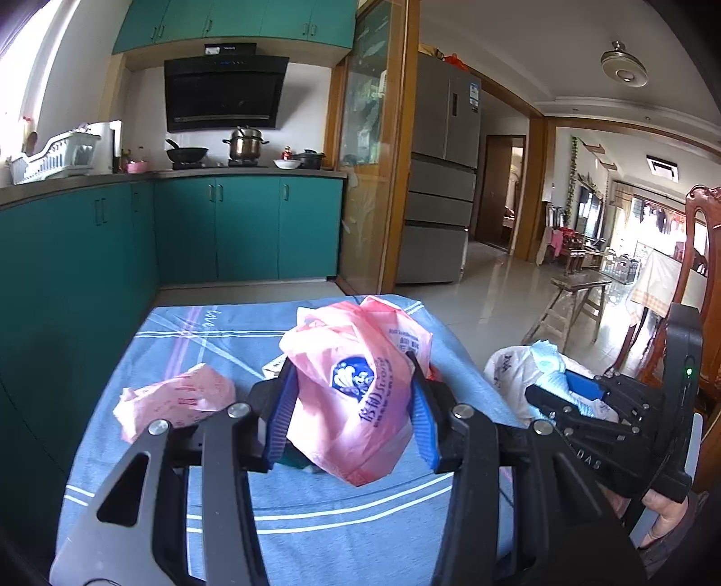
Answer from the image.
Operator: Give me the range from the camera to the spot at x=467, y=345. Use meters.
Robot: 1.376 meters
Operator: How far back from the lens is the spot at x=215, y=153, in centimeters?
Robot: 174.2 centimeters
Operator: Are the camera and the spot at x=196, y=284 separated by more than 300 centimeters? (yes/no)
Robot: no
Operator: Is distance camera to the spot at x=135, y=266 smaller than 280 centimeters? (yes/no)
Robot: yes
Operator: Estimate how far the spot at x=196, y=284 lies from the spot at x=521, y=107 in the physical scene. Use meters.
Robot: 4.523 meters
